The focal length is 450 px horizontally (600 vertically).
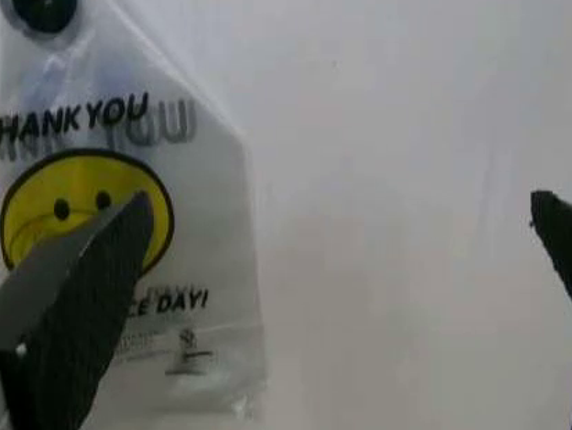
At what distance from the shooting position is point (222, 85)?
40.7cm

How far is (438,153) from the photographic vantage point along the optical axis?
0.414 m

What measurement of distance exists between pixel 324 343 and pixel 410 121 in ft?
0.629

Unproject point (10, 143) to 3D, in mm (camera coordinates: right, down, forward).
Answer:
(-245, -48, 398)

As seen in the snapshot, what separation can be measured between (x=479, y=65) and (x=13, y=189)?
42.7 cm

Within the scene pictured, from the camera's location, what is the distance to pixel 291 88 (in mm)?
405

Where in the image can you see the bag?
[159,200]

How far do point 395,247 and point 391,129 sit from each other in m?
0.089

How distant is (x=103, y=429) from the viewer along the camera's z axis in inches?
20.07

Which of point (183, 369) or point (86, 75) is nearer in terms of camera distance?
point (86, 75)

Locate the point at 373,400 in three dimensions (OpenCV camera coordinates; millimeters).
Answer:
(95, 150, 488)

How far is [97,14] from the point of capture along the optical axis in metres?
0.385

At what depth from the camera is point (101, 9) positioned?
385 millimetres

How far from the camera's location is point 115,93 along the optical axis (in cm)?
39.6

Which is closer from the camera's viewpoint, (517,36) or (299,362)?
(517,36)

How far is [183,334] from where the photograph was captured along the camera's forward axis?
477 mm

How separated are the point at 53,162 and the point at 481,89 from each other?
15.31 inches
